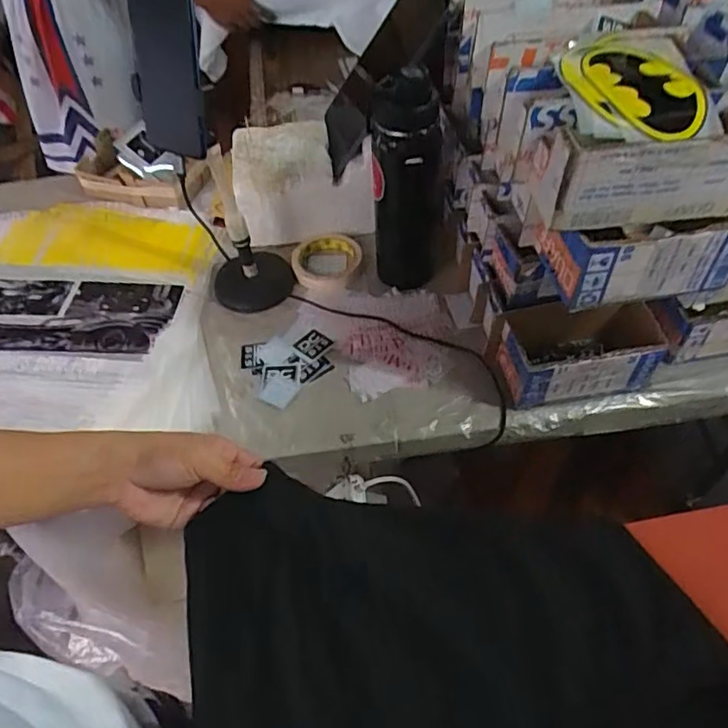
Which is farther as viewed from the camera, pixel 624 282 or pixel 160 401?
pixel 160 401

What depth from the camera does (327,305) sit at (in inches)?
30.64

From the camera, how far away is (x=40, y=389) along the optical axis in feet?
2.298

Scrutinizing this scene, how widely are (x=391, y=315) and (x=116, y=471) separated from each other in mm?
410

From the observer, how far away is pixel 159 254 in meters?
0.864

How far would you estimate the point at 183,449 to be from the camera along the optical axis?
0.456 meters

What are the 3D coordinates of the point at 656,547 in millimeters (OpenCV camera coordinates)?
(210, 132, 416)

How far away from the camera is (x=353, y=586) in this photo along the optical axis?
44.2 centimetres

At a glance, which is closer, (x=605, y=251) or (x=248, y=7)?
(x=605, y=251)

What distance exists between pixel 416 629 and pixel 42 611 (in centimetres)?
59.9

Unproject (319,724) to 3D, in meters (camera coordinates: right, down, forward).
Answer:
(-0.032, 0.261, 0.418)

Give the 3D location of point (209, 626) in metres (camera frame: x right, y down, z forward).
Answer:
(-0.120, 0.203, 0.447)

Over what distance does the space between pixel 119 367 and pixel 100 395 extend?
0.040m

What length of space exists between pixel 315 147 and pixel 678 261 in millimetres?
507

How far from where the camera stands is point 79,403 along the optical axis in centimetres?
68.8

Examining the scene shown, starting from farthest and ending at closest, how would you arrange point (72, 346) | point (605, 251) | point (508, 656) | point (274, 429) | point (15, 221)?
point (15, 221) > point (72, 346) > point (274, 429) > point (605, 251) > point (508, 656)

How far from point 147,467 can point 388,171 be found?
1.407 feet

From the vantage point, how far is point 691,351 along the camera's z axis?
67.3 cm

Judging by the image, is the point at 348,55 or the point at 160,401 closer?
the point at 160,401

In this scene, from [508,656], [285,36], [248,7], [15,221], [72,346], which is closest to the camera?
[508,656]

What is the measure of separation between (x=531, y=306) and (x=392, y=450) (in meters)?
0.225

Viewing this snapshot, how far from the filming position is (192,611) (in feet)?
1.482

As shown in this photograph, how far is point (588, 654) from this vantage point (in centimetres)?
39.1
